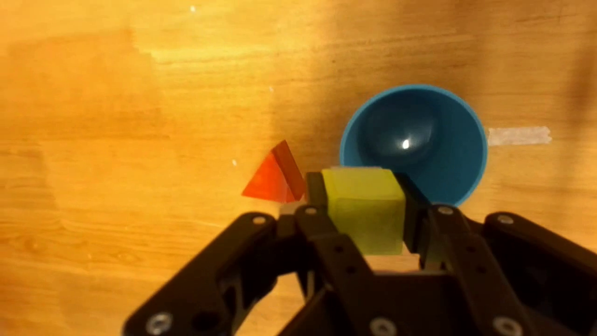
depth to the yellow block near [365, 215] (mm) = 140
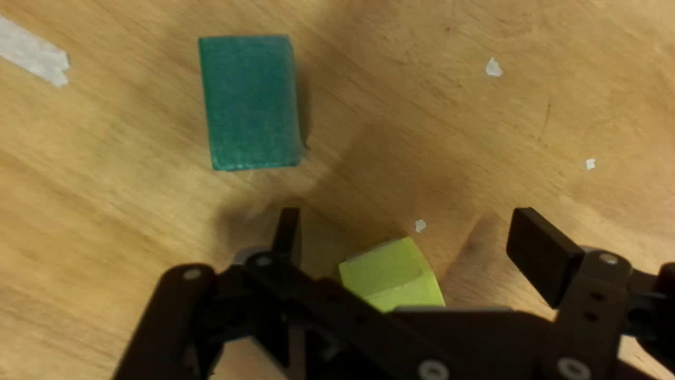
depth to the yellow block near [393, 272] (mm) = 147
